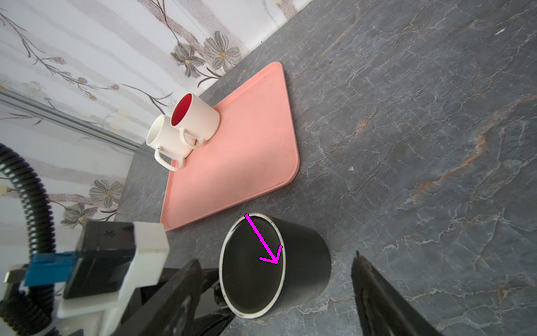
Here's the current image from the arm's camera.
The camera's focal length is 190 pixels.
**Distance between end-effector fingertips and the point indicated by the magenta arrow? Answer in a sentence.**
The point indicated by the magenta arrow is located 7.7 cm from the end effector's fingertips.

